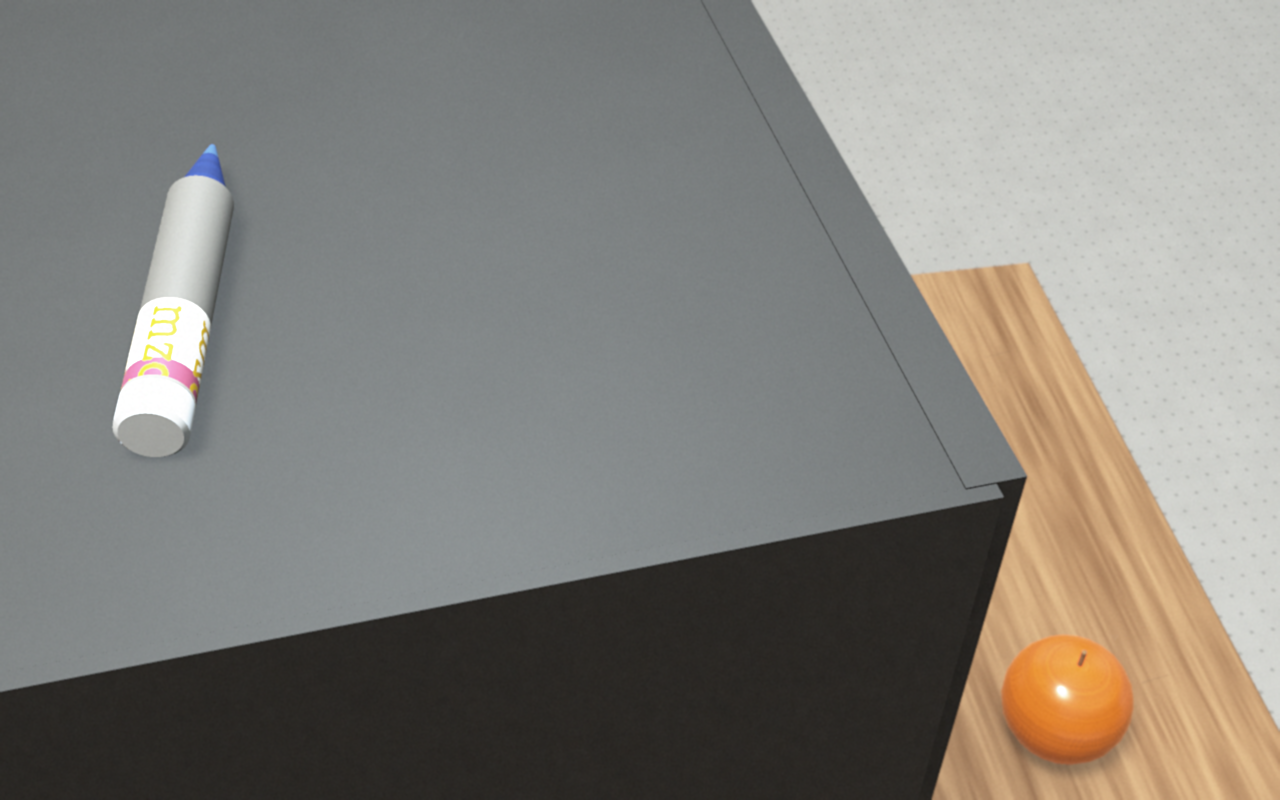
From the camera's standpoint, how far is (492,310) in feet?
1.139

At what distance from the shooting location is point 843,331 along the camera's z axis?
34.6 cm

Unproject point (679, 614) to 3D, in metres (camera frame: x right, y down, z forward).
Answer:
(0.008, 0.041, 0.313)

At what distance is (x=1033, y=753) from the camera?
2.603 feet

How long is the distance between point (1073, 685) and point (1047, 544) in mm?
145

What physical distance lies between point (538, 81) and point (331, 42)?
0.181 ft

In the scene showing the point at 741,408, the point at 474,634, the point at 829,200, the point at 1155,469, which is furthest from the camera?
the point at 1155,469

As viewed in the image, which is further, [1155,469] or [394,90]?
[1155,469]

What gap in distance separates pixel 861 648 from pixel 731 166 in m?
0.118

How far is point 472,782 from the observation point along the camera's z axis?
33.5cm

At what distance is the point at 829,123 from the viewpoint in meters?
2.768

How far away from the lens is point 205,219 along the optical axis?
0.345 meters

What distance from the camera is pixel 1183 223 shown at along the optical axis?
2.608m

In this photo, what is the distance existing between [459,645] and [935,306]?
773mm

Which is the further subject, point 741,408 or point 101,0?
point 101,0

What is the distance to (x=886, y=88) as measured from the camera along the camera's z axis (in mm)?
2845

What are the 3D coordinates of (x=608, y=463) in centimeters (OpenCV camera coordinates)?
(-0.6, 1.2, 31.7)
